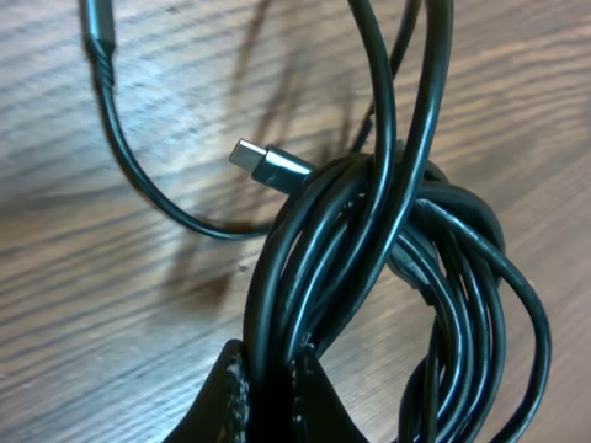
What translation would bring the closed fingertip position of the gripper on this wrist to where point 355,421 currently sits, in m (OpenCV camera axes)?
(0.035, 0.067, 0.107)

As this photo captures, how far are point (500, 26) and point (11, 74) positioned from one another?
0.24 metres

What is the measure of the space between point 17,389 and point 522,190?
268 mm

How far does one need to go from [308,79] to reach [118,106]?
8.1 centimetres

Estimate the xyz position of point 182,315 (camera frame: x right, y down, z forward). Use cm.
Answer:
(-4.6, 3.8, 16.0)

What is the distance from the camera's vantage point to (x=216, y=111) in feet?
0.53

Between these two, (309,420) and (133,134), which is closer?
(309,420)

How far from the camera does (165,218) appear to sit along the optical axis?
0.15 meters

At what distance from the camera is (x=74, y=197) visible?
0.461ft

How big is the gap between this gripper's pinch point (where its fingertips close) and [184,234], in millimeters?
80

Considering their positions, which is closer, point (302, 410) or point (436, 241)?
point (302, 410)

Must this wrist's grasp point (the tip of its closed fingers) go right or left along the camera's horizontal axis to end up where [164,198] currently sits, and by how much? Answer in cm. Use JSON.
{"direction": "left", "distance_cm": 4.5}

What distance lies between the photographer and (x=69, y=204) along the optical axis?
14.0cm

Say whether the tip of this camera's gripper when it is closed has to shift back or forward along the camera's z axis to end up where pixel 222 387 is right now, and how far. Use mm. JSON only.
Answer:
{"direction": "back", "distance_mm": 26}

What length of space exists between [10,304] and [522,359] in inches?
10.82

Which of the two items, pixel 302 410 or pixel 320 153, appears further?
pixel 320 153

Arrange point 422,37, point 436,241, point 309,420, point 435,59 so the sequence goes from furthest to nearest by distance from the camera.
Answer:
point 422,37
point 436,241
point 435,59
point 309,420

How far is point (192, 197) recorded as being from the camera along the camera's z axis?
0.521 feet

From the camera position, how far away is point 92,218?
144mm

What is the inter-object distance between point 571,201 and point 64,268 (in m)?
0.29

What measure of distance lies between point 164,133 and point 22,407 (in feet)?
0.37

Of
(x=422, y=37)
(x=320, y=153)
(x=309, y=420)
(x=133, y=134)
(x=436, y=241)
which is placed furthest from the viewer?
(x=422, y=37)

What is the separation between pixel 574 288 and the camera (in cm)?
27.1

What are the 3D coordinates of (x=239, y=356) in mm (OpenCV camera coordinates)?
(-12, 28, 84)

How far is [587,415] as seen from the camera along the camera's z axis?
289mm

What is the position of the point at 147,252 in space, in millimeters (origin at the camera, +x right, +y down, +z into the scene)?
(-58, 12, 153)

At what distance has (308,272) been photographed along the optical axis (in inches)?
3.42
